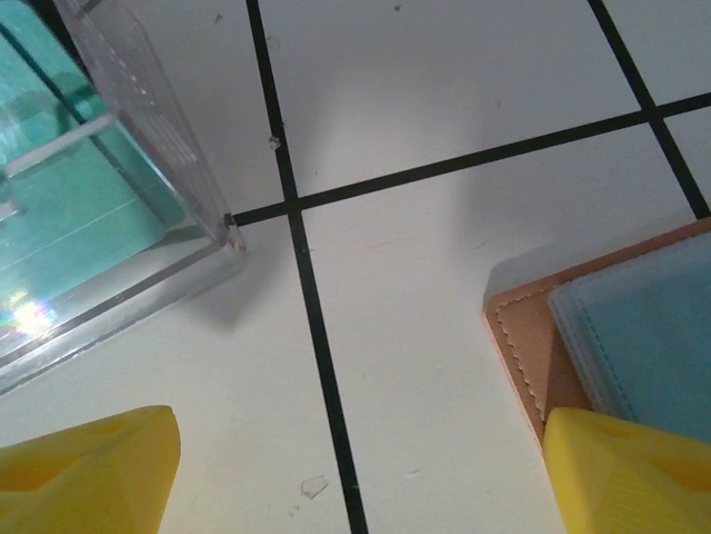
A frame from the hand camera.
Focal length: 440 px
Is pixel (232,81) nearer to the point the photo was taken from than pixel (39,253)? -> Nope
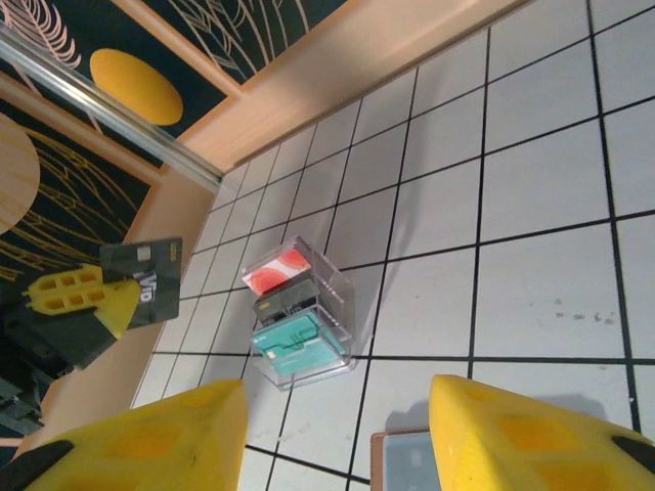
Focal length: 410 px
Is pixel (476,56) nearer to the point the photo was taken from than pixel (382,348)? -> Nope
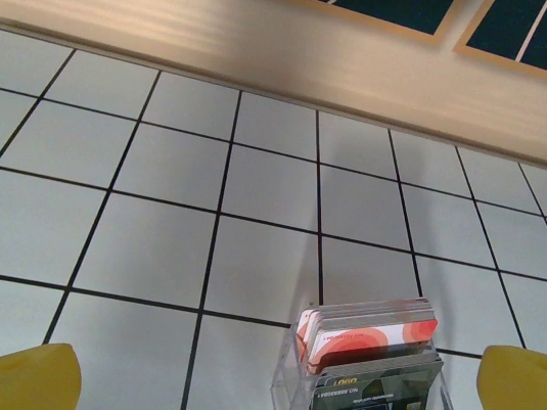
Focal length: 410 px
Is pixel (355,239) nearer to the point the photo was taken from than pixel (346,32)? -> Yep
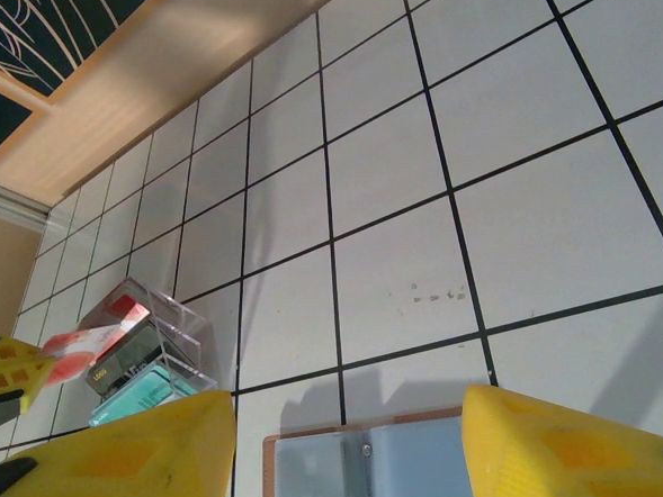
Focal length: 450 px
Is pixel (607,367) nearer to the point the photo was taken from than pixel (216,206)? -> Yep
